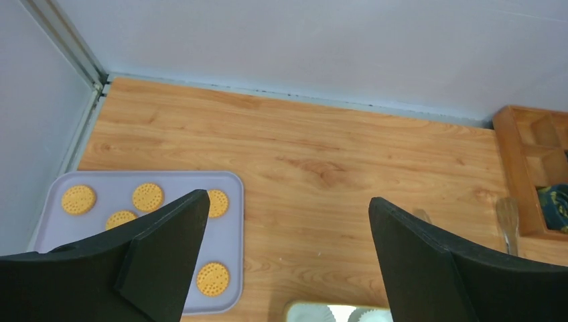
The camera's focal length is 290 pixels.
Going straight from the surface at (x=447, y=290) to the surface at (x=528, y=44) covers 55.9 centimeters.
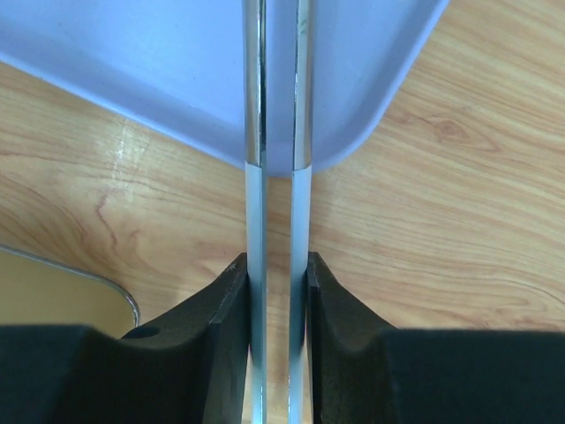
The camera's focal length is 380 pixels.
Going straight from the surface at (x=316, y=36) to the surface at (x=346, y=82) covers 1.8 centimeters.
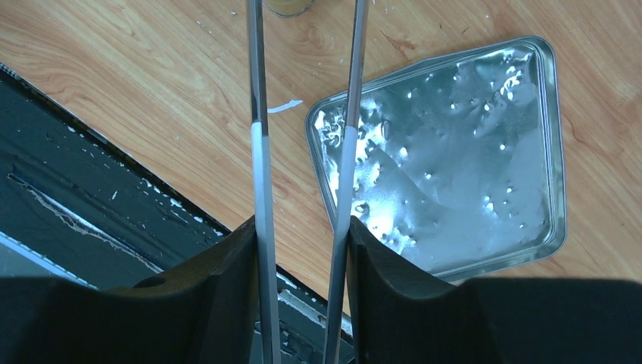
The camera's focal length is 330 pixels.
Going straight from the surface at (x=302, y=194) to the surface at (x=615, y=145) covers 25.9 centimeters.
